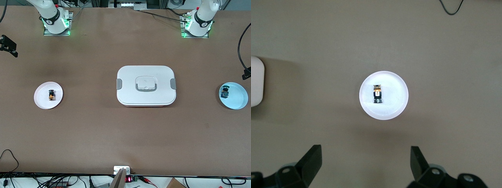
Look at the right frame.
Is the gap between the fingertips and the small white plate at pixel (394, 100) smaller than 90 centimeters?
yes

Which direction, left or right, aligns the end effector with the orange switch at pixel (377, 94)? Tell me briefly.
Easy: right.

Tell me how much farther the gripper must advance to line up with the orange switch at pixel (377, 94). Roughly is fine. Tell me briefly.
The orange switch at pixel (377, 94): 40 centimeters.

